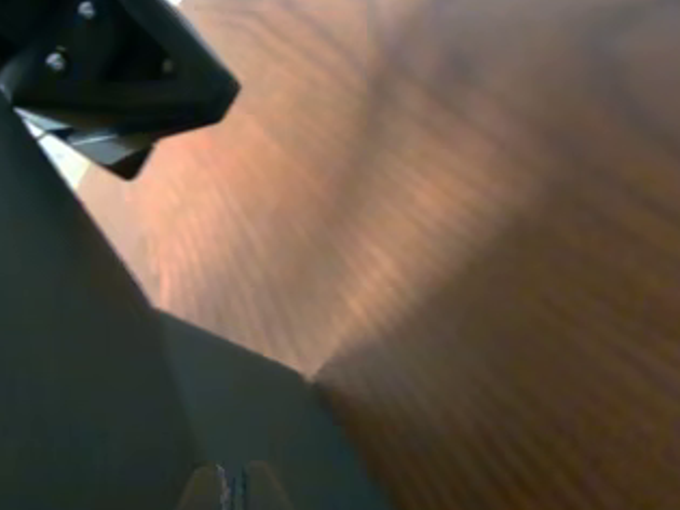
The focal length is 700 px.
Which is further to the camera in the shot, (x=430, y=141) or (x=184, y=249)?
(x=184, y=249)

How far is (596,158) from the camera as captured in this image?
0.247m

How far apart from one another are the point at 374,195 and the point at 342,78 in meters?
0.110

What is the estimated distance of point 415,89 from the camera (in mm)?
351

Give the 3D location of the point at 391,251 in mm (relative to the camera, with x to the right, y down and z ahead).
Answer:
(21, -1, 313)

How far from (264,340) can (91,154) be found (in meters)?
0.145

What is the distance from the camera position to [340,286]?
0.333 metres

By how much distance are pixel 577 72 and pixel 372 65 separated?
0.148m

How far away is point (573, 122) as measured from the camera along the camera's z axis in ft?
0.862

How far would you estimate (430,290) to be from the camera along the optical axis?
283 mm

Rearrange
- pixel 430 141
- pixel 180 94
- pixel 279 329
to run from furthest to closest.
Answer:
pixel 279 329 > pixel 430 141 > pixel 180 94

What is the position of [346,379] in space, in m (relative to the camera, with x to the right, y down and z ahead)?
(0.002, 0.052, 0.300)

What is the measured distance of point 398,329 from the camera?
0.288m

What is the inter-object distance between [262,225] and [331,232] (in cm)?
7.8

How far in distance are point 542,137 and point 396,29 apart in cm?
15.2

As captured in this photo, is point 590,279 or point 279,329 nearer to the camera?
point 590,279

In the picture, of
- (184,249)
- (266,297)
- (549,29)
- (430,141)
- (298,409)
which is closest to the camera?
(298,409)

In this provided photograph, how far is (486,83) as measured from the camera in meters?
0.311

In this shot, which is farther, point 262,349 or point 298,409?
point 262,349

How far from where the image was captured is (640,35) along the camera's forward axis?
0.255 metres

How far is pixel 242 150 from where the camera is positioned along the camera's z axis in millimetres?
498

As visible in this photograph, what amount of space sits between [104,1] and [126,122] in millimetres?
45

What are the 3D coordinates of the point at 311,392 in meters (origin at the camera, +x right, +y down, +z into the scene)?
(-0.013, 0.058, 0.300)
